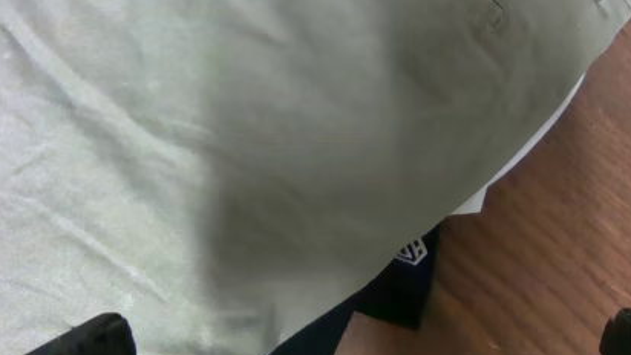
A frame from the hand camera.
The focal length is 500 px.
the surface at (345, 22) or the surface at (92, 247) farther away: the surface at (345, 22)
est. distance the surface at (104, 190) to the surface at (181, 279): 1.5 inches
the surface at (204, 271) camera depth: 6.7 inches
